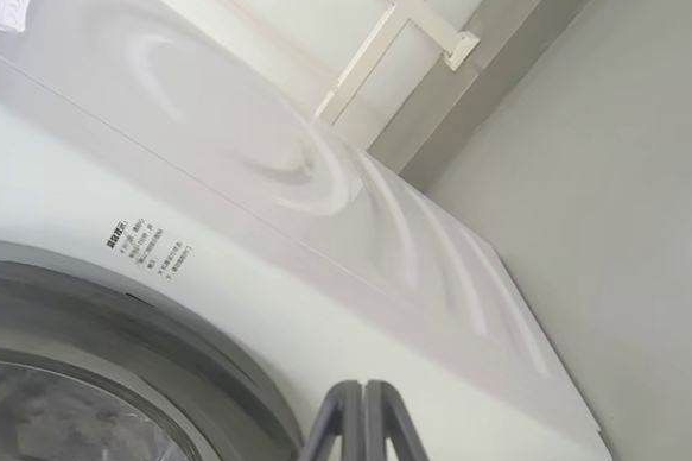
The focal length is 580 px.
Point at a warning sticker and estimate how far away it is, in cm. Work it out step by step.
Location: (139, 240)
Opposite edges: (116, 226), (182, 266)
Size in pixels = √((182 − 116)² + (266 − 226)²) = 77 px
Physical size ≈ 4.5 cm
Distance from the camera = focal length × physical size ÷ size in pixels = 580 × 4.5 ÷ 77 = 33.9 cm
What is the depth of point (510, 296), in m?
0.68
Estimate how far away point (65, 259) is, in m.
0.35
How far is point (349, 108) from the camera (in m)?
1.18
